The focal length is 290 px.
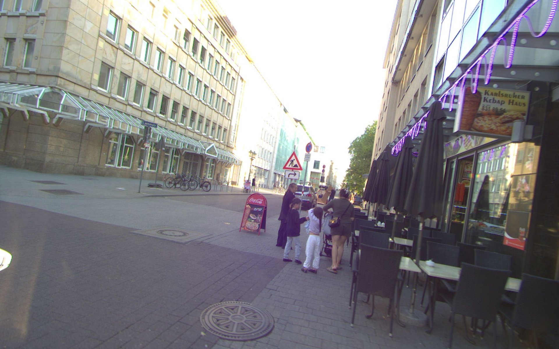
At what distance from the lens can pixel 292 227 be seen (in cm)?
552

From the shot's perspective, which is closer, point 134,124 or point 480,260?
point 480,260

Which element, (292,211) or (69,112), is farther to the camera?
(69,112)

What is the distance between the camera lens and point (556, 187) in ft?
12.5

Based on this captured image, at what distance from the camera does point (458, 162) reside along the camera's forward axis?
728 cm

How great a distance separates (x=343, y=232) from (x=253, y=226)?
10.6 ft

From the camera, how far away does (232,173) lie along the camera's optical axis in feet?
138

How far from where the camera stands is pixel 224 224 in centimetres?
905

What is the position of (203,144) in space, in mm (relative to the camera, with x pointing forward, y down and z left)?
(28103, -3552, 7571)

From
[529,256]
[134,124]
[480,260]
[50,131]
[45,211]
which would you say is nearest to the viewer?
[529,256]

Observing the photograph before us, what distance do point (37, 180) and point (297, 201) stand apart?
12821 mm

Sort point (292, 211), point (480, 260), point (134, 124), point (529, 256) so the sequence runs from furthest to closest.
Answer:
point (134, 124) → point (292, 211) → point (480, 260) → point (529, 256)

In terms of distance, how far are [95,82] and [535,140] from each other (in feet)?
65.6

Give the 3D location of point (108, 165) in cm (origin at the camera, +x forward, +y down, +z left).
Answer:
(1898, -110, 1139)

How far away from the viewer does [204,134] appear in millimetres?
30422

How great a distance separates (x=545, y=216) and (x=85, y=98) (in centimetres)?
1993

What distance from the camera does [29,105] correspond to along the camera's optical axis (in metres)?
13.5

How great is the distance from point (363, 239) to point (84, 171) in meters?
17.4

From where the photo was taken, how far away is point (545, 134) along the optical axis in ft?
12.8

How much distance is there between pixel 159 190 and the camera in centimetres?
1574

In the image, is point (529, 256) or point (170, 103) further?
point (170, 103)

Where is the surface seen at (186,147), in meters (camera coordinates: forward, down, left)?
(24.33, -2.85, 7.95)

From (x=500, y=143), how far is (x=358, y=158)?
55.1 m
